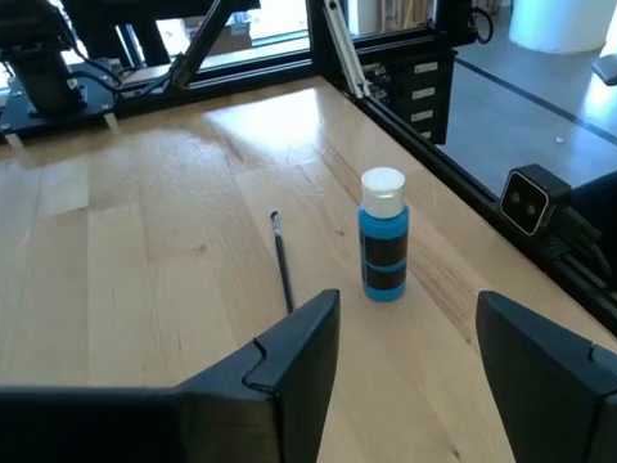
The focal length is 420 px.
How far across, left or right, is the blue bottle from the jaws? Roughly is fine. Left by 1mm
What's the along-axis gap between the gripper tips and the blue bottle? Roughly is fine. About 161mm
